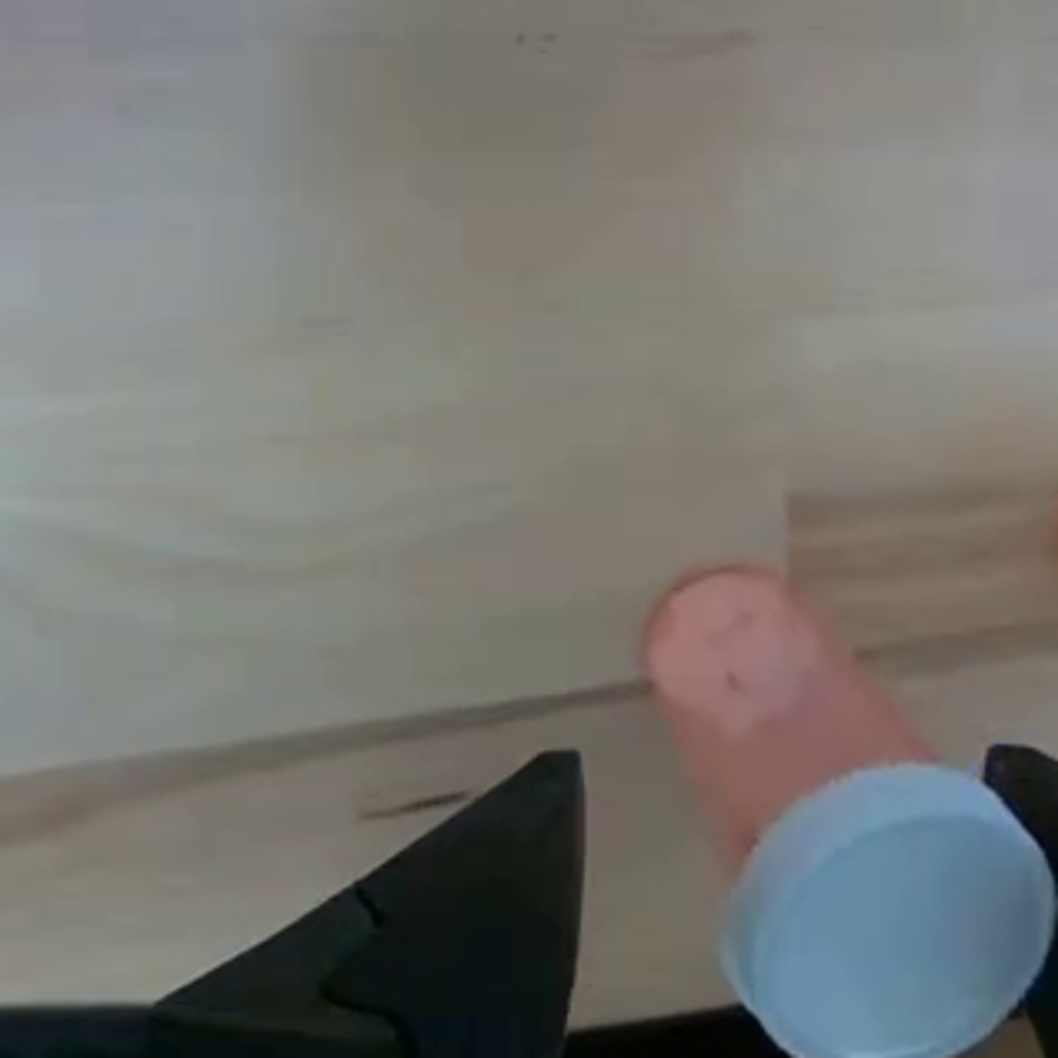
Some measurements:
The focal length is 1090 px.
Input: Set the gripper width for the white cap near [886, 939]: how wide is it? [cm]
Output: 2.5 cm
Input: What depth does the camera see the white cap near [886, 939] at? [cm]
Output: 8.2 cm
